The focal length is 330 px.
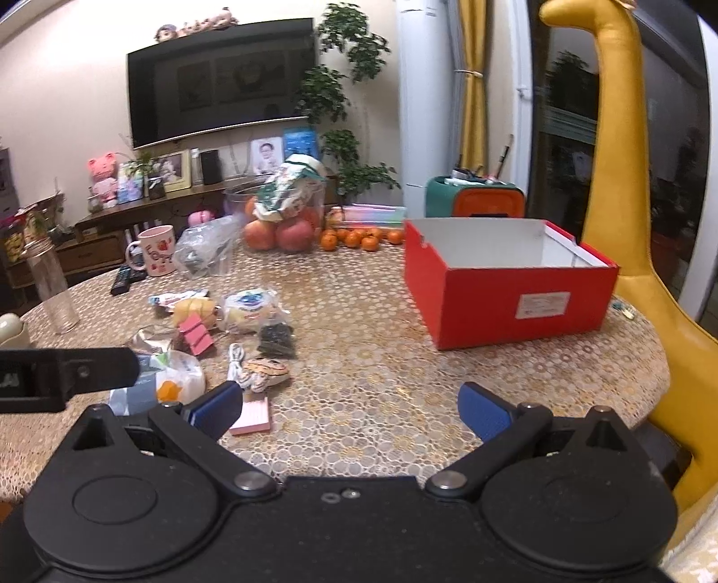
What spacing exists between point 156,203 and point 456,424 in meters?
1.898

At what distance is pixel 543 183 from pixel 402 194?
0.865 m

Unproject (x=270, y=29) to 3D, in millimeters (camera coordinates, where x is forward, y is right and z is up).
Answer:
(1438, -485, 1646)

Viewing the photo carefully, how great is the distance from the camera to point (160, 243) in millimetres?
623

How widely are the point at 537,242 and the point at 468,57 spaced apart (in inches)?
53.96

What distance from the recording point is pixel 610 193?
0.519 metres

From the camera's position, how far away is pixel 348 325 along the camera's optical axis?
0.461 meters

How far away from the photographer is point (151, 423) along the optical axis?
7.4 centimetres

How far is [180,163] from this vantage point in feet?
5.852

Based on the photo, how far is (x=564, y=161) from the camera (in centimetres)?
160.8

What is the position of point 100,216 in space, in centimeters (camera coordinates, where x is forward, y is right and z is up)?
(152.8, -150.1, 53.8)

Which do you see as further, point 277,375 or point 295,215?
point 295,215

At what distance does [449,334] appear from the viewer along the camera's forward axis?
390 mm

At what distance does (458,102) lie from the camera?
145.6cm

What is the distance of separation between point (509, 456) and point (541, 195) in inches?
80.16

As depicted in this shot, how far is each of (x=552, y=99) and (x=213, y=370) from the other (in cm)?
215.7

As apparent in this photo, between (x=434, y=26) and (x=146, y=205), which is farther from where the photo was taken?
(x=146, y=205)

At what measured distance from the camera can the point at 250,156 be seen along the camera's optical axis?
1892mm

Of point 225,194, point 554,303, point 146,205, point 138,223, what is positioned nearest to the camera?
point 554,303

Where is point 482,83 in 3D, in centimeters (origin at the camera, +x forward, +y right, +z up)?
(136.4, 67.8, 116.2)

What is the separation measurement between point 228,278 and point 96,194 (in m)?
1.906

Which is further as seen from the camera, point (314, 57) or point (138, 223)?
point (138, 223)

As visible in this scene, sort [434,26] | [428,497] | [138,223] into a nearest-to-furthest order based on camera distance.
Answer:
1. [428,497]
2. [434,26]
3. [138,223]
